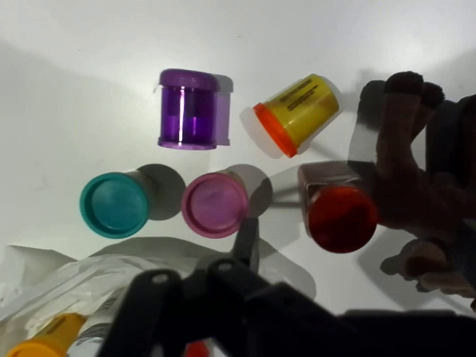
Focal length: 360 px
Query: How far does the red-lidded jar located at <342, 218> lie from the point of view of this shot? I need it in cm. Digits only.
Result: 22.5
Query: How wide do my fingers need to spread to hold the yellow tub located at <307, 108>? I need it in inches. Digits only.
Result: 1.6
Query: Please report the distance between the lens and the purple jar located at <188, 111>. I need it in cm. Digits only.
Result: 27.4
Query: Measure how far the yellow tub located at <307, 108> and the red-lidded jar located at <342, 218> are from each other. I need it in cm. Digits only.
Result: 9.5
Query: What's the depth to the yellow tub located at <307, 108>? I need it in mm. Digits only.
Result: 276
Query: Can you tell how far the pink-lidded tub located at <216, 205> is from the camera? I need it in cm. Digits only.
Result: 27.9
